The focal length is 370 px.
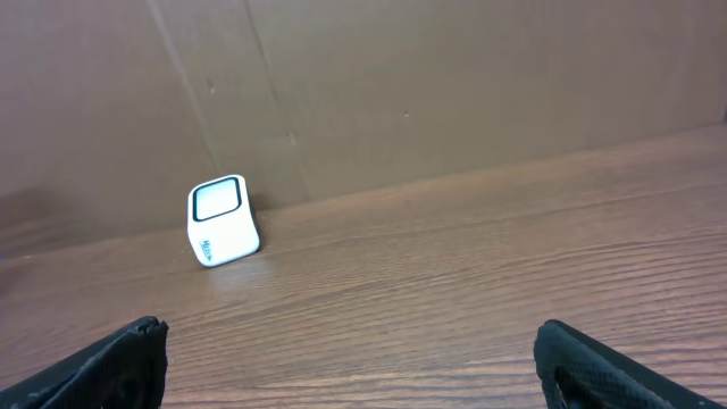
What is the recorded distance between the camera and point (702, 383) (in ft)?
0.78

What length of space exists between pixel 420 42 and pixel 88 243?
2.403 ft

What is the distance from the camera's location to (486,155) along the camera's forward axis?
0.60m

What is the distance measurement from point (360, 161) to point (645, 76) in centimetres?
44.0

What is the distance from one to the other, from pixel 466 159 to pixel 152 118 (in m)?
0.53

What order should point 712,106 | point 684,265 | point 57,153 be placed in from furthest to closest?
point 57,153, point 712,106, point 684,265

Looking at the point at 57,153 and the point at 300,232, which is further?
the point at 57,153

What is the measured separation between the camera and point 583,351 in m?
0.08

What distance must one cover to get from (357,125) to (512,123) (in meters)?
0.24

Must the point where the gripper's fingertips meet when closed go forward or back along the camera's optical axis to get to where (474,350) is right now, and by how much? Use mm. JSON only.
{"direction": "forward", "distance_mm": 206}

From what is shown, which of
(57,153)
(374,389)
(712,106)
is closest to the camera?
(374,389)

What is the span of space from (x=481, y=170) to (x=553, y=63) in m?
0.19

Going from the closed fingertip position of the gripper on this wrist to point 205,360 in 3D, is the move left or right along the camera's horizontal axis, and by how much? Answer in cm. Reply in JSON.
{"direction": "left", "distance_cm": 15.4}

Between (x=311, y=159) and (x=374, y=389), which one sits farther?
(x=311, y=159)

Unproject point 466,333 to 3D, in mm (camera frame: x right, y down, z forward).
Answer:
(92, 113, 318)

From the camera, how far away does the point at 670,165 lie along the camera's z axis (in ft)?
1.58

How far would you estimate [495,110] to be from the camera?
0.57m

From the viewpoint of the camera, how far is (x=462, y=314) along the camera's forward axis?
0.34 m

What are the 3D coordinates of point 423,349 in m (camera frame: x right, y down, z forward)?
(0.054, 0.125, 0.314)

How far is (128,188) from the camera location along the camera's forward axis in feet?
2.23

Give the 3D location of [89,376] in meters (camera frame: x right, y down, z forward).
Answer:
(-0.051, 0.033, 0.068)

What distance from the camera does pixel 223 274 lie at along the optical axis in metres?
0.50

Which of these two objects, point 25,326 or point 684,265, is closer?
point 684,265

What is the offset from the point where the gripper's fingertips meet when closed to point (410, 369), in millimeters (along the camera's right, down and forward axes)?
(41, 101, 204)

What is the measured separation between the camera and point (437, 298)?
36.5 centimetres

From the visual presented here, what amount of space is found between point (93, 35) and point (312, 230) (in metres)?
0.45

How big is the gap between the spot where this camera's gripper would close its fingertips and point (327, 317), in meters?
0.29
